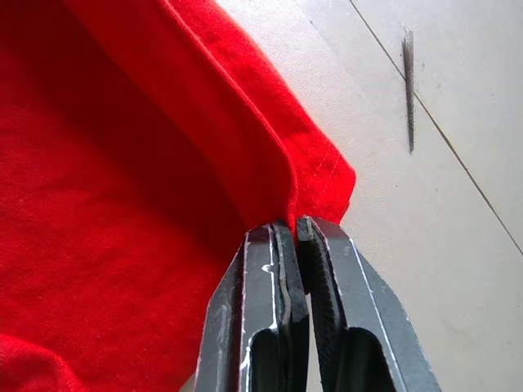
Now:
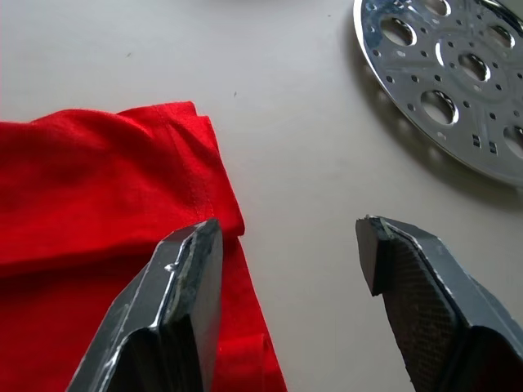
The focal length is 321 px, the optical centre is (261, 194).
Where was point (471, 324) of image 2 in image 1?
on the gripper
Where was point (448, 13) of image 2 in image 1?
out of view
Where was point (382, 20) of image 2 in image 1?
out of view
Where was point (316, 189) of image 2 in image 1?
out of view
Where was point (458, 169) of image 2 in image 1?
out of view
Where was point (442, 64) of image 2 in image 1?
out of view
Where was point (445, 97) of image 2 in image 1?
out of view
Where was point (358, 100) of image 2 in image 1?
out of view
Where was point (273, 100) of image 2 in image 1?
out of view
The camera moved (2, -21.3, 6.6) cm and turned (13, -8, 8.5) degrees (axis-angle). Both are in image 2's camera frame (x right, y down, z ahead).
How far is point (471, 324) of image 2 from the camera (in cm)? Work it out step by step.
In image 1: it moves with the camera, so can't triangulate
Depth by eye ≈ 5.6 cm
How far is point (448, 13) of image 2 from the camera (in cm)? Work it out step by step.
In image 1: out of view, so can't triangulate
Depth by eye ≈ 20.3 cm
